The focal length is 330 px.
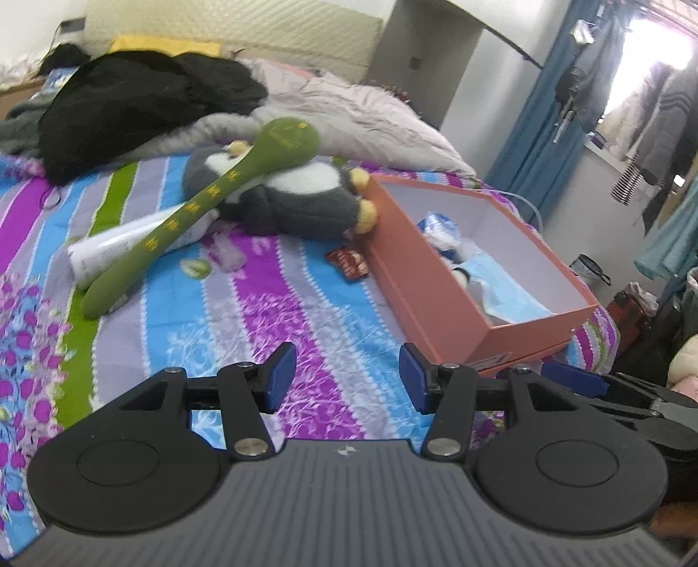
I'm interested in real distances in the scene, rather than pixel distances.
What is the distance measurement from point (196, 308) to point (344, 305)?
0.638 ft

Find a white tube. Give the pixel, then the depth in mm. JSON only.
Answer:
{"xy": [114, 249], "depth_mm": 327}

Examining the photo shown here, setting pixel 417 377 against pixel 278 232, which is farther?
pixel 278 232

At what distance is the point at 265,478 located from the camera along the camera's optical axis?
0.165 ft

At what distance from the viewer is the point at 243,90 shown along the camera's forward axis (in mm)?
824

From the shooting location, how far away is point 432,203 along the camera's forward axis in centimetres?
61.1

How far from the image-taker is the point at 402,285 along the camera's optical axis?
0.444 metres

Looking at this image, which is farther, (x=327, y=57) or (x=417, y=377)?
(x=327, y=57)

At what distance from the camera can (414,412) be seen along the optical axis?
0.336m

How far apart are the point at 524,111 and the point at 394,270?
240.9 cm

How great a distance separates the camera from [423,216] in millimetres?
627

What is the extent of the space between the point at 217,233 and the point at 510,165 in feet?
8.200

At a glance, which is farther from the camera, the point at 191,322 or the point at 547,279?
the point at 547,279

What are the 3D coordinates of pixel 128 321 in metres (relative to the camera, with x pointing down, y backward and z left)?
(0.054, -0.309, 0.253)

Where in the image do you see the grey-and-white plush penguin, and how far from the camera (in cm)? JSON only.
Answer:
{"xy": [288, 205], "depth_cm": 46.4}

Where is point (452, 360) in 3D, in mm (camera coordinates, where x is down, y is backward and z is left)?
(98, -350, -118)

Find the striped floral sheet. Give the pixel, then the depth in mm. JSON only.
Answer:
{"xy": [271, 305], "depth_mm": 396}

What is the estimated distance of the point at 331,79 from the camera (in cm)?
124.9

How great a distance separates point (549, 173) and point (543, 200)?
0.214m

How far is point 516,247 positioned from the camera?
1.957 feet

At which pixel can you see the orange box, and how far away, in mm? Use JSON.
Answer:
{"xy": [441, 301], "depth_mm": 371}
